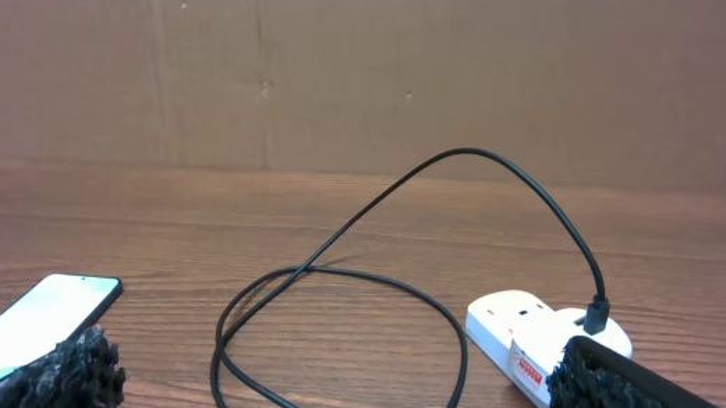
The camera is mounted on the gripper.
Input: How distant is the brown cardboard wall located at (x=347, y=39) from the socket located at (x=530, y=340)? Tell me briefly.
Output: The distance is about 0.420 metres.
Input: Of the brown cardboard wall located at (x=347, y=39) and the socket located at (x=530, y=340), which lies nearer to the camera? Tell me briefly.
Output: It looks like the socket is nearer.
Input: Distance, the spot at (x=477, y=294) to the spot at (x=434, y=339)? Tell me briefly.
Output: Looks like 0.073 metres.
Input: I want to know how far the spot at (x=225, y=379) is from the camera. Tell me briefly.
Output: 0.315 metres or so.
